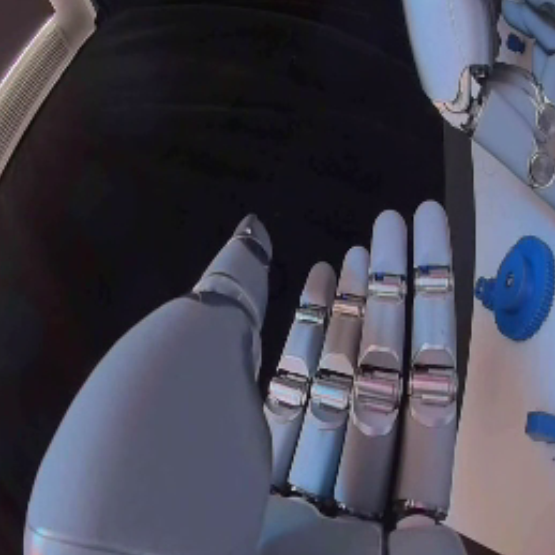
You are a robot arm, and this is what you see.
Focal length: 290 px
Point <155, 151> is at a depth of 75.3 centimeters.
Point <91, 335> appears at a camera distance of 55.8 centimeters.
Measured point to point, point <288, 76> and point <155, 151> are 42.5 centimeters apart.
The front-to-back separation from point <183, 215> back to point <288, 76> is 15.5 centimeters.
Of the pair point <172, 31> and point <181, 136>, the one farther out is point <172, 31>.
